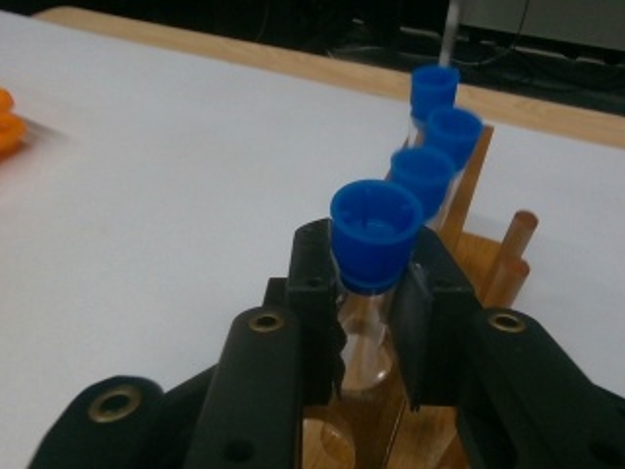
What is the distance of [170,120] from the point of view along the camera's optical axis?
371 millimetres

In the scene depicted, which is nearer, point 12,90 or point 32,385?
point 32,385

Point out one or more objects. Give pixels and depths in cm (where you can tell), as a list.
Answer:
- blue-capped tube [375,243]: 7.6 cm
- wooden rack [481,264]

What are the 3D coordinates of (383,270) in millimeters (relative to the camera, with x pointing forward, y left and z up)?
(81, -14, -7)

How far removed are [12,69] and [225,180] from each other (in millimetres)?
325

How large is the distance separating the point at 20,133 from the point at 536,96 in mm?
1740

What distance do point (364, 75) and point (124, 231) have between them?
314 millimetres

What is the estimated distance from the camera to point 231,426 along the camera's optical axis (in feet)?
0.166

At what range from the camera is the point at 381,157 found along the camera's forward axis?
0.324 metres

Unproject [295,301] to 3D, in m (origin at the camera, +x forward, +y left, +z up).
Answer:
(0.077, 0.003, -0.012)

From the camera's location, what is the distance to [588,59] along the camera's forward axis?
5.755 ft

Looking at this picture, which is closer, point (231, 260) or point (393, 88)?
point (231, 260)

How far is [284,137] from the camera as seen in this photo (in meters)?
0.347

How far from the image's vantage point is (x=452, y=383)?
79 mm

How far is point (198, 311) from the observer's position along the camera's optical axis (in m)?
0.230

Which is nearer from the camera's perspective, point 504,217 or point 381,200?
point 381,200

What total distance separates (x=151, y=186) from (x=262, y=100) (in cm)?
14.1

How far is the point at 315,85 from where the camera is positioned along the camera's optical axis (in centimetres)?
41.0
